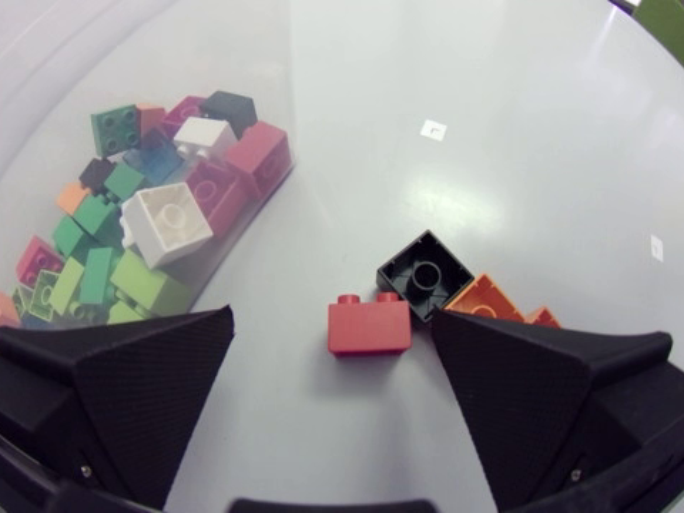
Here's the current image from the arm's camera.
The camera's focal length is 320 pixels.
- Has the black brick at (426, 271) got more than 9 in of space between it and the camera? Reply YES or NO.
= NO
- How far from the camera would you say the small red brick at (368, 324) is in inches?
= 4.8
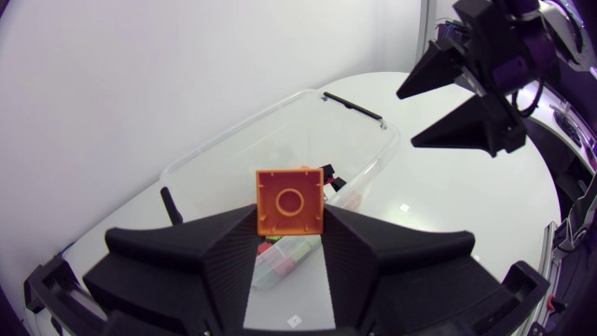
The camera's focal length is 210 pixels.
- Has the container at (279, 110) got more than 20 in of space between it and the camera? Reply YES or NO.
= NO
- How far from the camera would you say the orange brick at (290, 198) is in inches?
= 4.0
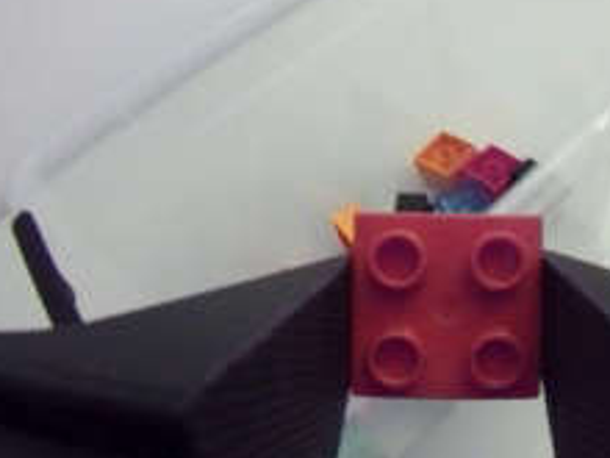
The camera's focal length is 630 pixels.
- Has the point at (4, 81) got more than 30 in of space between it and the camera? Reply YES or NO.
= NO
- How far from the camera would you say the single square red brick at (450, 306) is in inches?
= 3.9
